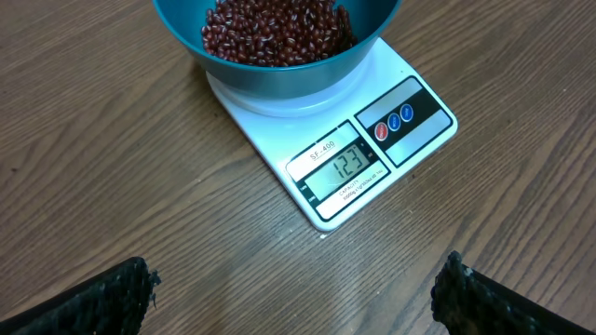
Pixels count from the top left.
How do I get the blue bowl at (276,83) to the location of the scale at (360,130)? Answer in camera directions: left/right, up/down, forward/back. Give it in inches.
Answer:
right by 2.5in; down by 0.9in; forward by 2.3in
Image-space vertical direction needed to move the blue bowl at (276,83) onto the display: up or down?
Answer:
down
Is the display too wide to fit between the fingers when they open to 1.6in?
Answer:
no
